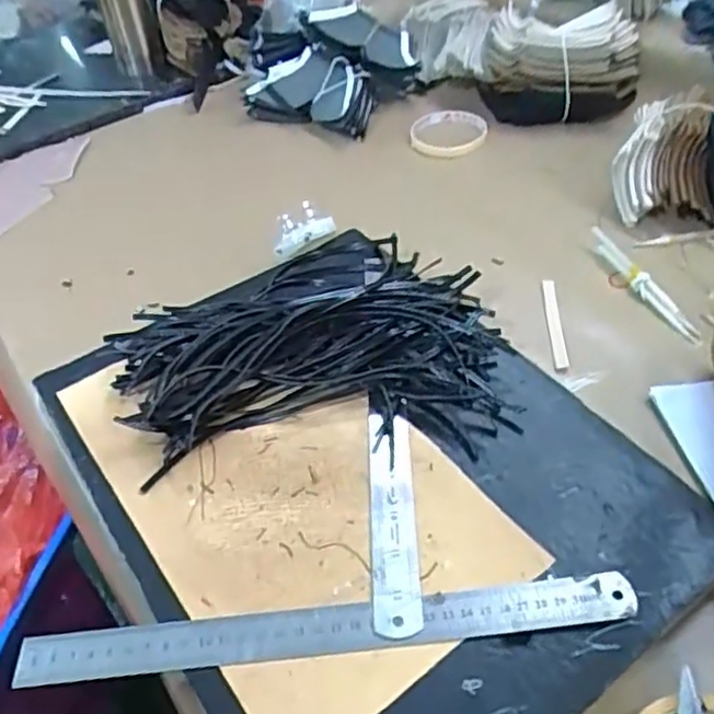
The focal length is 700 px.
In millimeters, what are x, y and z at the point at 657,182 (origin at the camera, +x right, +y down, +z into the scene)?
(264, -153, 618)

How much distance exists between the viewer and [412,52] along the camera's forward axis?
0.856m

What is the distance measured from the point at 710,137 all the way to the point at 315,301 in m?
0.373

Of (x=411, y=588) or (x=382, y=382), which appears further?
(x=382, y=382)

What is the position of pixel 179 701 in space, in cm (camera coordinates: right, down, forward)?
(-9.7, 18.7, 38.3)

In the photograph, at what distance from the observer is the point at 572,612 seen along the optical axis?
36.9 cm

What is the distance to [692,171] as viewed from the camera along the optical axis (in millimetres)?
609

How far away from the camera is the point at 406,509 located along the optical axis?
42.3 cm

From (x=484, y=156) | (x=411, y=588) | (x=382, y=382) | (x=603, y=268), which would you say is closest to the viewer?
(x=411, y=588)

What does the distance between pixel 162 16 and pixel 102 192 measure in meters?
0.226

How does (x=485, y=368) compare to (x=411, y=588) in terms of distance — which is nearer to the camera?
(x=411, y=588)

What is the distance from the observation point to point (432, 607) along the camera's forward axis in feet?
1.238

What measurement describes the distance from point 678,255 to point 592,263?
7.3 centimetres

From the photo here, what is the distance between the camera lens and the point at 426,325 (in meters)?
0.497

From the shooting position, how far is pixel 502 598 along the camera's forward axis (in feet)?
1.238

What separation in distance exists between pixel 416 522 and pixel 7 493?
50.7cm

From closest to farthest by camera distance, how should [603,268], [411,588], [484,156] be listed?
[411,588]
[603,268]
[484,156]

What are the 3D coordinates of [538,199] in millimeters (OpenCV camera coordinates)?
(174, -151, 677)

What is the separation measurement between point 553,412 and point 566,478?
54mm

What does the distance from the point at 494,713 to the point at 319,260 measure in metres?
0.374

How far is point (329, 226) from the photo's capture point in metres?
0.610

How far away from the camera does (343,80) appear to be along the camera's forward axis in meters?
0.781

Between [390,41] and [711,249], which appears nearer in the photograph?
[711,249]
